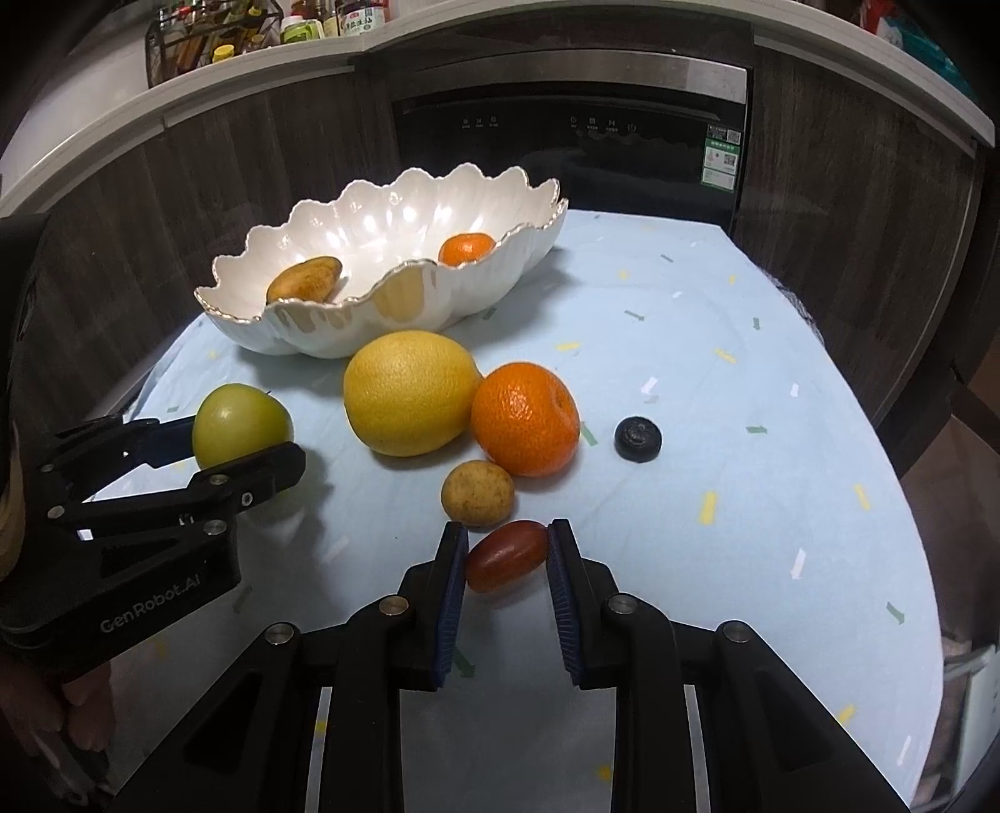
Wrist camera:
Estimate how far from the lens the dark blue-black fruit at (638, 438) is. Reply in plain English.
The estimated depth of the dark blue-black fruit at (638, 438) from the camera is 15.7 centimeters.
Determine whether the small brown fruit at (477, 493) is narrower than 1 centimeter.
no
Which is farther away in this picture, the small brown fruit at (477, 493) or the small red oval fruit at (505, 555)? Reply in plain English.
Out of the small brown fruit at (477, 493) and the small red oval fruit at (505, 555), the one further from the camera is the small brown fruit.
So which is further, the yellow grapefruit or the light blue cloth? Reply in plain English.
Of the yellow grapefruit and the light blue cloth, the one sitting further away is the light blue cloth.
